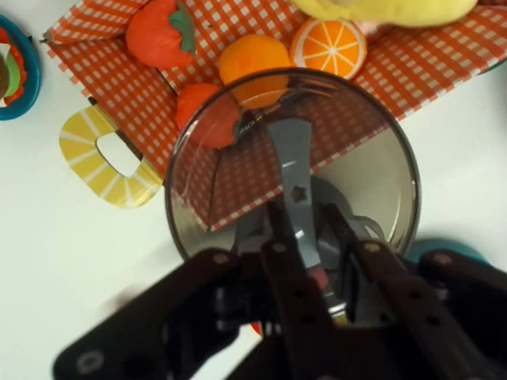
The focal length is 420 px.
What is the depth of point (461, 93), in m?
0.350
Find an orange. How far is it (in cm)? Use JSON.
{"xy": [327, 49], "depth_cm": 29.6}
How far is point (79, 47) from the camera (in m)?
0.277
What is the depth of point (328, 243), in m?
0.146
